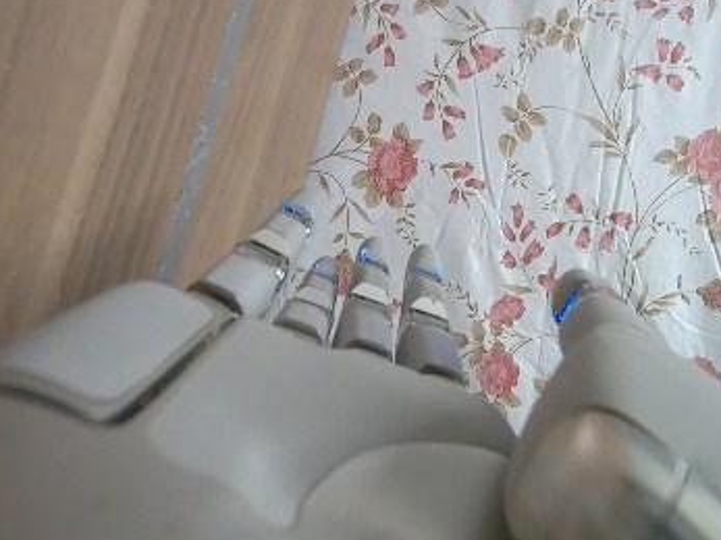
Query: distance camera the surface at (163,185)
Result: Around 22.4 cm.
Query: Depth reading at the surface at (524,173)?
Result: Around 48.7 cm.
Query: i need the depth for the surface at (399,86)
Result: Around 49.0 cm.
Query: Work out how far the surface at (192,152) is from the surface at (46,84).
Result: Around 11.1 cm.
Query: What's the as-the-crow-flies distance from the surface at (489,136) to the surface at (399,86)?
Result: Around 10.9 cm.
